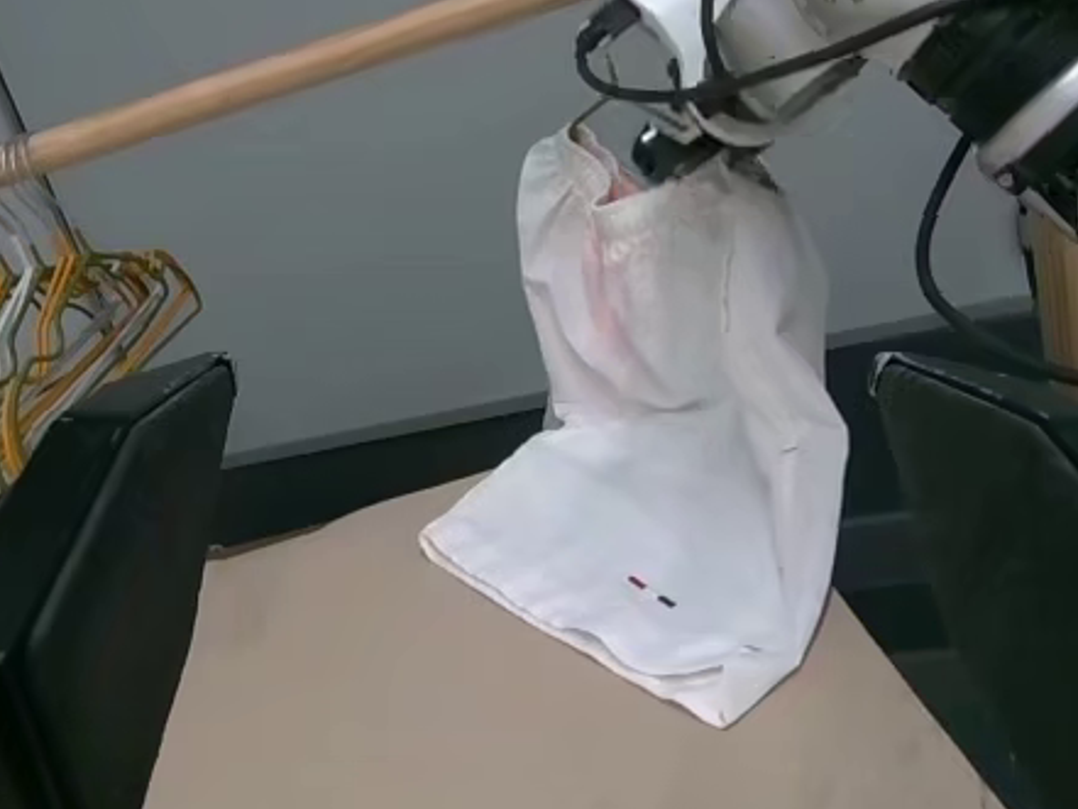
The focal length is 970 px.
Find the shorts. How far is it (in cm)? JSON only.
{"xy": [658, 406], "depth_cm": 60.6}
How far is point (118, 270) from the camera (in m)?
0.716
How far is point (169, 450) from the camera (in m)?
0.082
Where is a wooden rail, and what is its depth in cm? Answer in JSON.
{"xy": [316, 54], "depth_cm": 61.2}
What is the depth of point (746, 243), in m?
0.492
